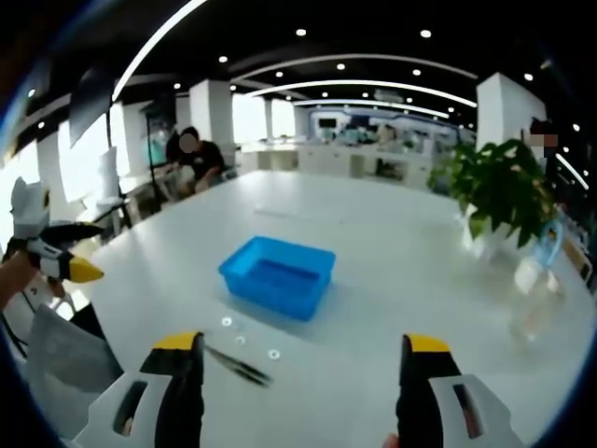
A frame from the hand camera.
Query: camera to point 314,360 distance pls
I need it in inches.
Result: 8.8in
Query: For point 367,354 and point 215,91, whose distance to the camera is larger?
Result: point 215,91
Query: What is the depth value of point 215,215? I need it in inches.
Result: 24.8in
